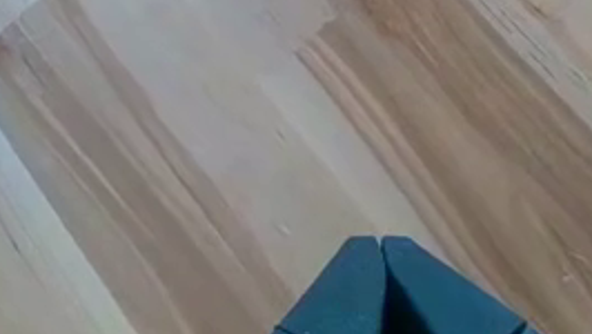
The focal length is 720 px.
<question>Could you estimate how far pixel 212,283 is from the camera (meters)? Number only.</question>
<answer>0.25</answer>
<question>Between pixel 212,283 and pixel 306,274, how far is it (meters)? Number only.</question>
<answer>0.03</answer>
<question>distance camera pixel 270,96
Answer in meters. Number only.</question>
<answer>0.26</answer>
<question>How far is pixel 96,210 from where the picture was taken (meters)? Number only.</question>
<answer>0.27</answer>
